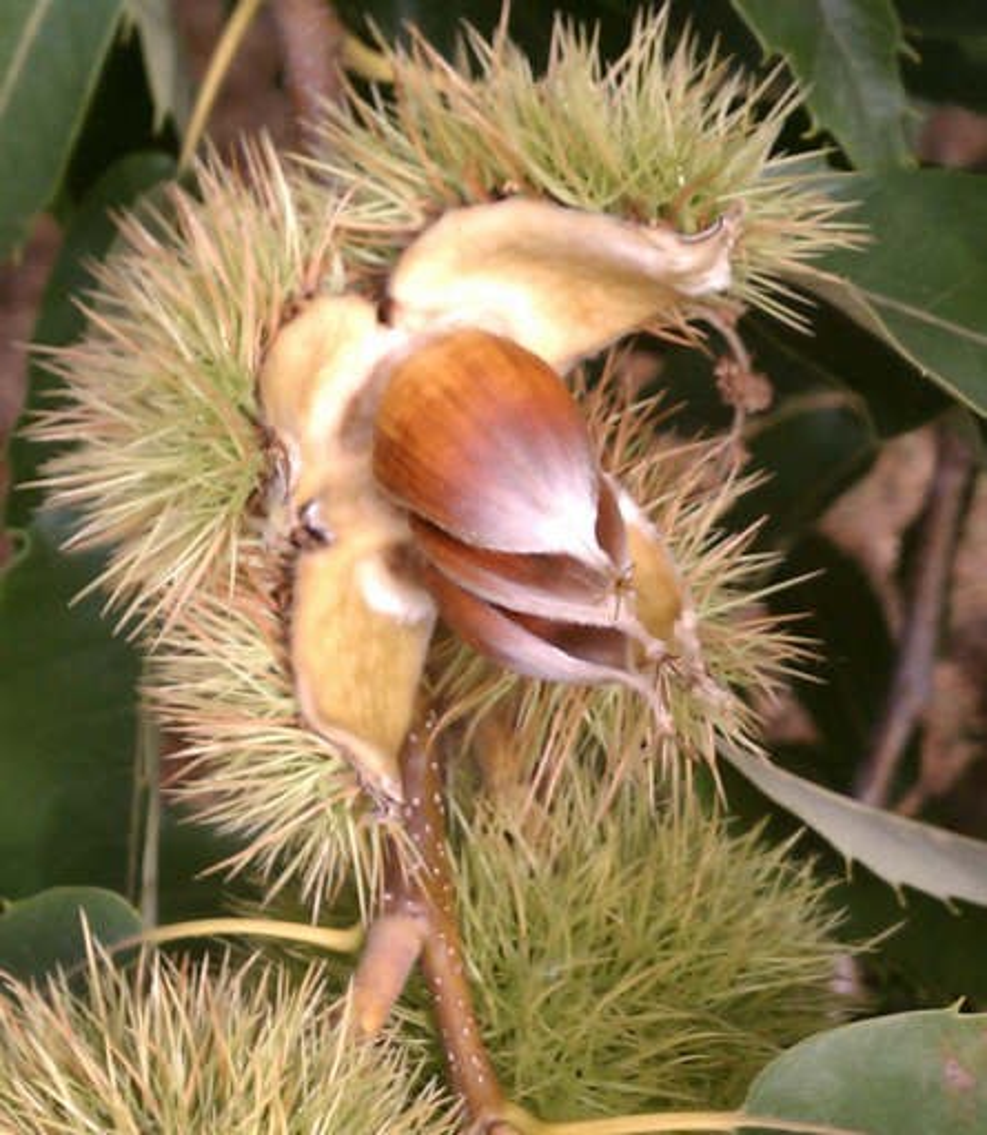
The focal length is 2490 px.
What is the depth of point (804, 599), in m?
0.406
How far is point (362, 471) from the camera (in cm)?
25.7
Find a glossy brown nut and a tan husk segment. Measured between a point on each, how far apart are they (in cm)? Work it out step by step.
Glossy brown nut: at (489, 448), depth ≈ 24.2 cm
Tan husk segment: at (557, 273), depth ≈ 25.6 cm
Difference in the image plane ≈ 2.0 cm
Depth difference = 25.6 - 24.2 = 1.4 cm
Total distance = sqrt(difference in the image plane^2 + depth difference^2) = sqrt(2.0^2 + 1.4^2) = 2.4 cm
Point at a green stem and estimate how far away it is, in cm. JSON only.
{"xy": [253, 932], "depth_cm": 26.6}
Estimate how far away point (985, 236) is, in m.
0.282
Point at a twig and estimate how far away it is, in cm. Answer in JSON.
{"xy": [919, 615], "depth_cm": 39.6}
